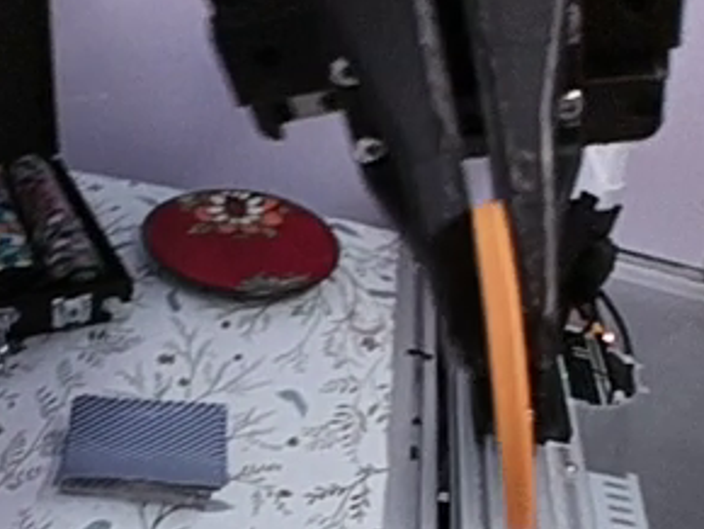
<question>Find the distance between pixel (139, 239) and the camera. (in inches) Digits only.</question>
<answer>26.1</answer>
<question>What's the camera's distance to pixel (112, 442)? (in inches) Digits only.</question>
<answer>16.8</answer>
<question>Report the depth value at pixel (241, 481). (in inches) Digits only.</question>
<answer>18.2</answer>
